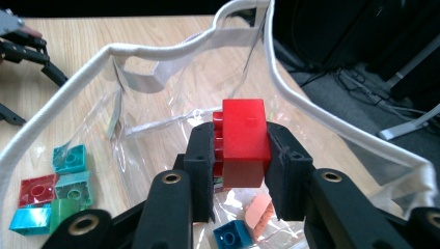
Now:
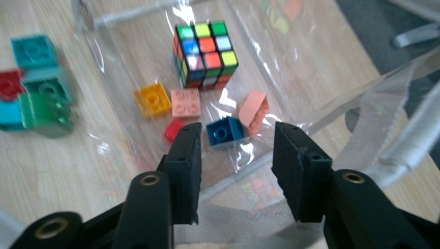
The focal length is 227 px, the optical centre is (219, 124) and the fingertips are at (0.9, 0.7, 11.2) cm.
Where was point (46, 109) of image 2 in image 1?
[72, 213]
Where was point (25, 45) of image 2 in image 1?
[64, 153]
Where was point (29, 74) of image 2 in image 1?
[62, 178]
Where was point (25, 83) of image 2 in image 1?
[57, 187]
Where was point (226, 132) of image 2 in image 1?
[234, 236]
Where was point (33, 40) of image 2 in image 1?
[72, 150]
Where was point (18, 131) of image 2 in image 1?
[37, 235]
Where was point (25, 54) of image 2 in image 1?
[62, 161]
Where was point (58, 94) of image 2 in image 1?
[83, 197]
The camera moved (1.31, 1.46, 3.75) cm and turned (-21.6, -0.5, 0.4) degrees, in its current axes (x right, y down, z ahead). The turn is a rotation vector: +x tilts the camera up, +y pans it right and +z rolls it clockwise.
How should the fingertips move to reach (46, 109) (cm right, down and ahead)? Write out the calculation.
Match in image 1: (72, 213)
Lens distortion: small
Corrected for the turn = (72, 213) rotated by (21.6, 0.5, -0.4) degrees = (85, 124)
Parallax in x = 85 - 46 = 39 px
Pixels from centre = 85 - 219 = -134 px
Depth = (focal length × move right - pixels from centre × move ahead) / parallax = (227 × 1.31 - (-134) × 3.75) / 39 = (297.37 - (-502.5)) / 39 = 799.87 / 39 = 20.5 cm
Right of the camera ≈ -15.8 cm
Down from the camera ≈ -1.4 cm
From the fingertips = (right, down, depth) - fingertips = (-15.8, -1.4, 20.5) - (0.9, 0.7, 11.2) = (-16.7, -2.1, 9.3) cm
Would the fingertips close on that exact spot? no
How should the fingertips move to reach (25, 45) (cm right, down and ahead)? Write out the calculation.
Match in image 1: (64, 153)
Lens distortion: small
Corrected for the turn = (64, 153) rotated by (21.6, 0.5, -0.4) degrees = (63, 67)
Parallax in x = 63 - 25 = 38 px
Pixels from centre = 63 - 219 = -156 px
Depth = (focal length × move right - pixels from centre × move ahead) / parallax = (227 × 1.31 - (-156) × 3.75) / 38 = (297.37 - (-585)) / 38 = 882.37 / 38 = 23.2 cm
Right of the camera ≈ -20.1 cm
Down from the camera ≈ -8.2 cm
From the fingertips = (right, down, depth) - fingertips = (-20.1, -8.2, 23.2) - (0.9, 0.7, 11.2) = (-21.0, -8.9, 12.0) cm
Would the fingertips close on that exact spot? no
